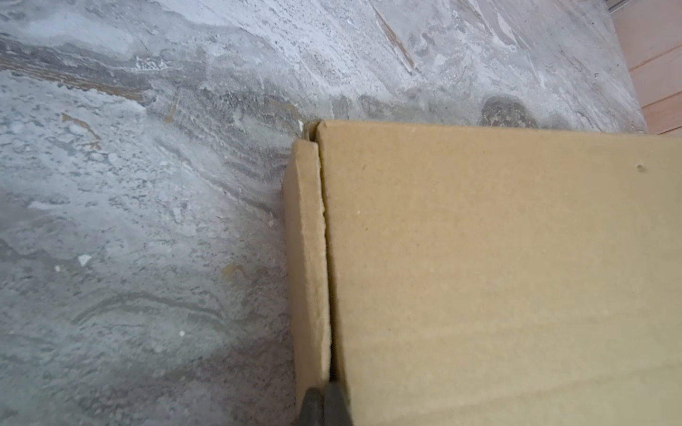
- Can you tell if the spot at (618, 267) is more than 30cm away from the camera? Yes or no?
= No.
- Can you tell if the spot at (629, 119) is more than 30cm away from the camera? Yes or no?
= Yes.
- Can you tell if the spot at (354, 10) is more than 10cm away from the camera? Yes or no?
= Yes.
- Can you tell if the spot at (429, 140) is more than 6cm away from the camera? Yes or no?
= Yes.
